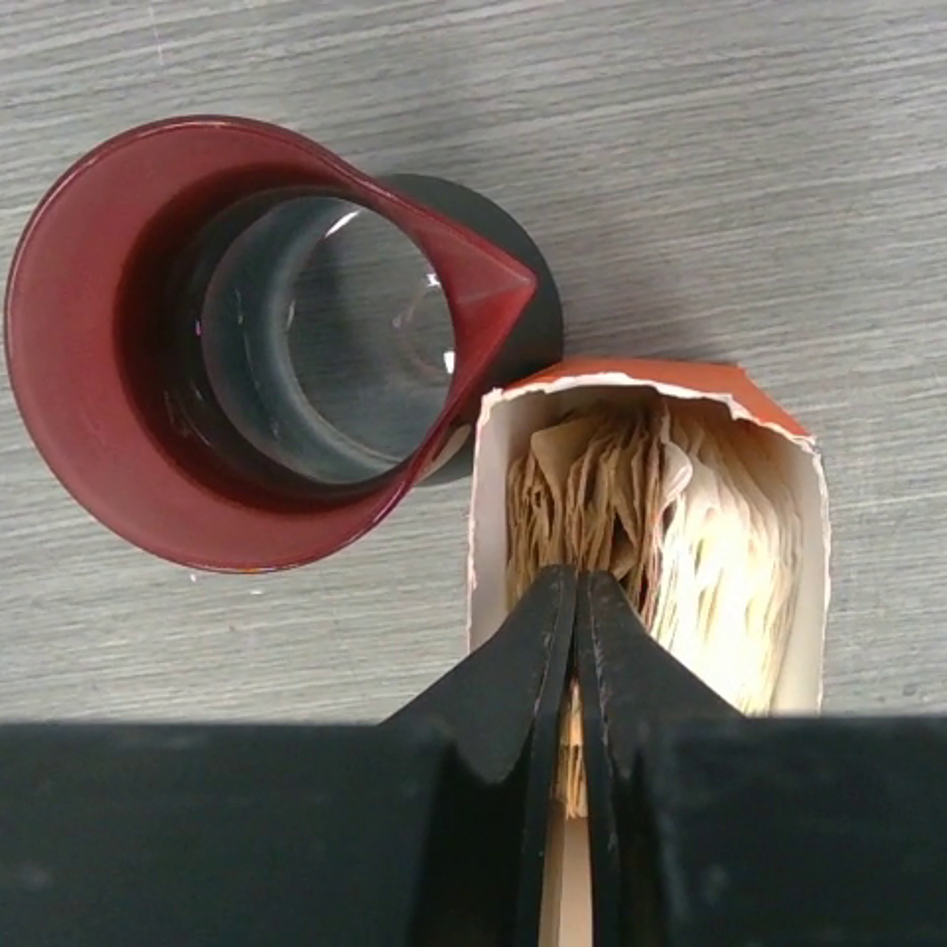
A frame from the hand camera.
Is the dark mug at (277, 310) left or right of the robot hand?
Left
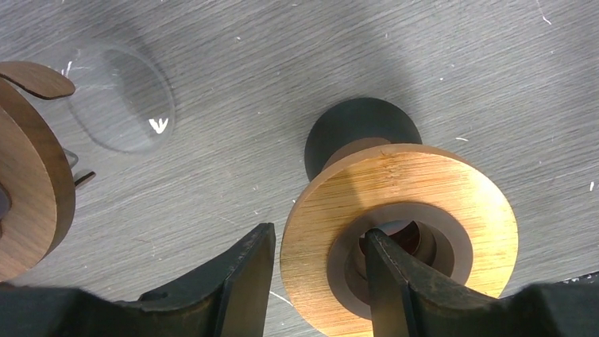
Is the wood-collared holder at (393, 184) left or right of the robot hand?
Right
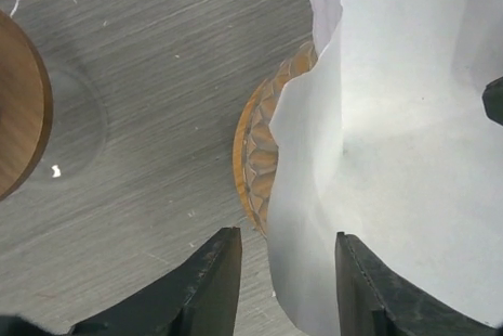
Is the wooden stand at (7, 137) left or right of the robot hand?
Left
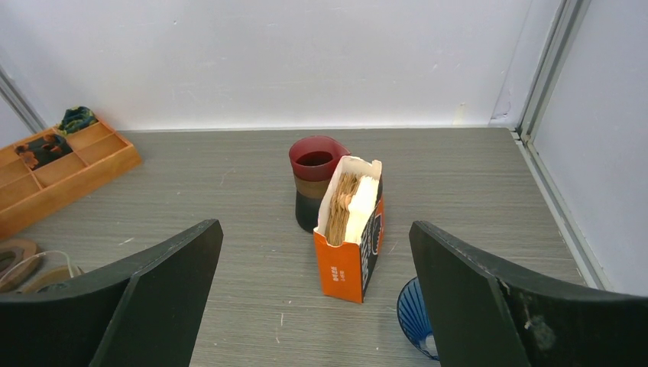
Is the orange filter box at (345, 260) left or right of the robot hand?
Right
